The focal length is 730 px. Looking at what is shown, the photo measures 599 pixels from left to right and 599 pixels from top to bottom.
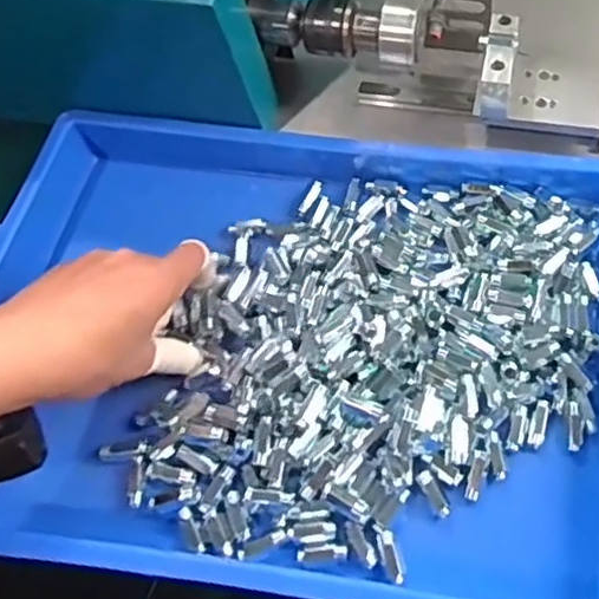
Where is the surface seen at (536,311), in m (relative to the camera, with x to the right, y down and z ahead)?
(0.156, 0.009, 0.466)

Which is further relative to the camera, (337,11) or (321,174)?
(321,174)

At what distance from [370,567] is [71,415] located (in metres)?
0.210

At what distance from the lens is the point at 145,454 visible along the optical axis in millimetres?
493

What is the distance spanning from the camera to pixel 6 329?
41.6 centimetres

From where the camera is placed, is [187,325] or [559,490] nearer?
[559,490]

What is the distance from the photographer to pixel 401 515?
0.449m

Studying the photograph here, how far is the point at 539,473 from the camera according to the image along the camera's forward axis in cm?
44.4

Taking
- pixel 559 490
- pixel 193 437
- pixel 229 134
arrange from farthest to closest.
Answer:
pixel 229 134, pixel 193 437, pixel 559 490

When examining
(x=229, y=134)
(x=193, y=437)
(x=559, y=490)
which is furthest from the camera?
(x=229, y=134)

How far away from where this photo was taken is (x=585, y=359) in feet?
1.498

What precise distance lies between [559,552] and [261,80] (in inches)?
14.60

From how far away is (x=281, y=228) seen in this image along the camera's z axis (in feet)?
1.765

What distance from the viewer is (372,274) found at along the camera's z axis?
0.499 meters

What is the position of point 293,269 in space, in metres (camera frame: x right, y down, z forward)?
(-0.002, -0.022, 0.517)

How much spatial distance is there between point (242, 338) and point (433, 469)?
5.81 inches

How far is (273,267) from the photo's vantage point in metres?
0.519

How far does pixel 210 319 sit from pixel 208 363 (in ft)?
0.091

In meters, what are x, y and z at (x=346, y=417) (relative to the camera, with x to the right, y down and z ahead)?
(0.031, 0.069, 0.464)

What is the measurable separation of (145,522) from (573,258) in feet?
1.020

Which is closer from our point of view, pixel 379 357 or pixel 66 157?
pixel 379 357

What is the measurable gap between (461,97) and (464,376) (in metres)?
0.213

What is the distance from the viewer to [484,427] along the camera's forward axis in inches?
17.68
